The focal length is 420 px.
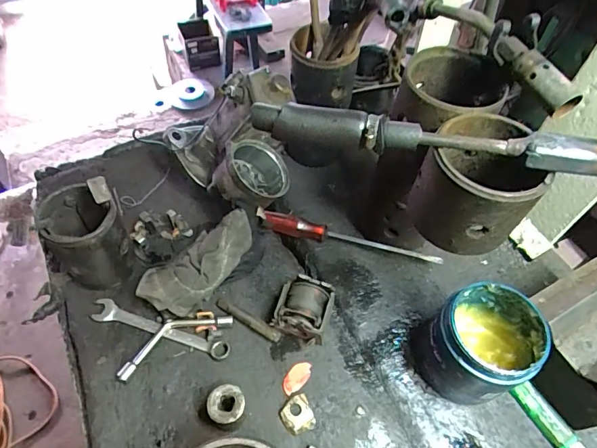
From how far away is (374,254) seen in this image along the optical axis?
1.710ft

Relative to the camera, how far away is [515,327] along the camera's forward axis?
1.346 ft

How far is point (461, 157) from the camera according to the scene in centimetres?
37.0

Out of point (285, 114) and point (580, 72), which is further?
point (580, 72)

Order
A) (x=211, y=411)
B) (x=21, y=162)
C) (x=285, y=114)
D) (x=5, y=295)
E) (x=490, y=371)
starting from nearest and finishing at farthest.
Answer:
(x=285, y=114), (x=490, y=371), (x=211, y=411), (x=5, y=295), (x=21, y=162)

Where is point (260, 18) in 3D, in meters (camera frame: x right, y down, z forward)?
(-0.174, -0.937, 1.896)

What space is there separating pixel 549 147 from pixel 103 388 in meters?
0.461

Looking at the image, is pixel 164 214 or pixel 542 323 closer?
pixel 542 323

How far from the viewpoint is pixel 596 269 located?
423mm

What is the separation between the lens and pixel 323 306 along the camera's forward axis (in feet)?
1.464

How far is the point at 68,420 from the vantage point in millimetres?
1163

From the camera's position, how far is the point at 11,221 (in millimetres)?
1528

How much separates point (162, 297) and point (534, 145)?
0.382 meters

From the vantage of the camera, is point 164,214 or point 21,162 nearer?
point 164,214

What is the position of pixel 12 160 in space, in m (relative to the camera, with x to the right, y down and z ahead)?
(-1.408, -0.315, 2.047)

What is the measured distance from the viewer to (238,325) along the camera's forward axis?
1.551 feet

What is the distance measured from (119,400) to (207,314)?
121 mm

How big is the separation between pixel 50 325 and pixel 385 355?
4.017 feet

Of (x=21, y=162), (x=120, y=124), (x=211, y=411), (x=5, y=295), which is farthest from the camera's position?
(x=120, y=124)

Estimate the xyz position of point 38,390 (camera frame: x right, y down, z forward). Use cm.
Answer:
(-75.5, 48.6, 121.0)

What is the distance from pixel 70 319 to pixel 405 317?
15.12 inches

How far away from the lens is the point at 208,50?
2.381 m

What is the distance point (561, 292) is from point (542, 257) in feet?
0.380
